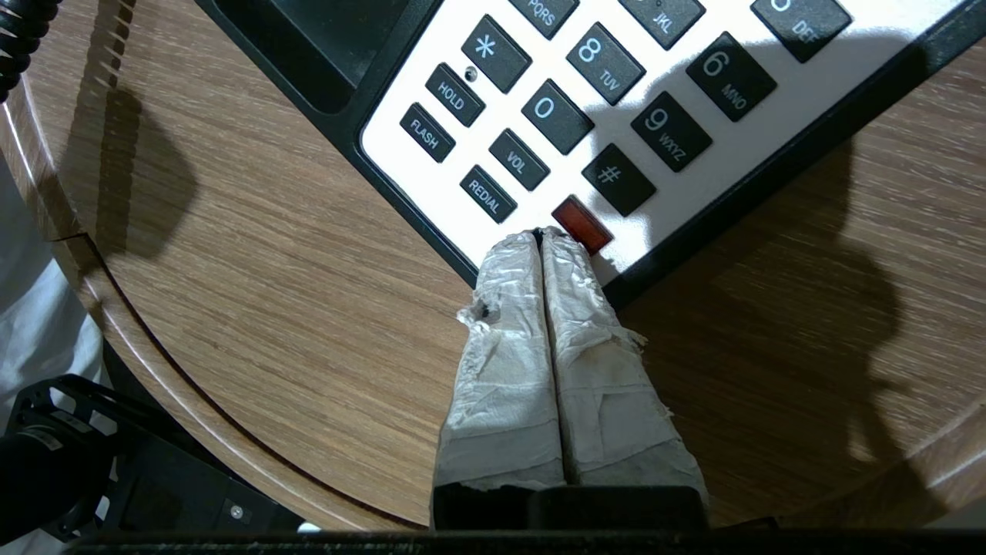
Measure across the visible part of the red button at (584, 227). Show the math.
True size ≈ 1.4 cm
Opposite edges: (561, 204), (602, 246)
Apparent size = sqrt((602 - 561)^2 + (246 - 204)^2) = 59 px
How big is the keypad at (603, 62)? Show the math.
True size ≈ 1.4 cm
Opposite edges: (580, 39), (629, 89)
Apparent size = sqrt((629 - 580)^2 + (89 - 39)^2) = 70 px
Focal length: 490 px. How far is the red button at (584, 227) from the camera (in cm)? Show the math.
Distance = focal length * true size / apparent size = 490 * 1.4 / 59 = 11.6 cm
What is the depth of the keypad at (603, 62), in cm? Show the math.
Distance = focal length * true size / apparent size = 490 * 1.4 / 70 = 9.8 cm
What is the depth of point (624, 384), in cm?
8.4
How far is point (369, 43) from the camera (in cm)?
13.0
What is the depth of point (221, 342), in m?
0.210
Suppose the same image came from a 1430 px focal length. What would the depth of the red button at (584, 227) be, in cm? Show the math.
Distance = focal length * true size / apparent size = 1430 * 1.4 / 59 = 33.9 cm
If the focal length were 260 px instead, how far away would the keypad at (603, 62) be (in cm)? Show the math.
Distance = focal length * true size / apparent size = 260 * 1.4 / 70 = 5.2 cm
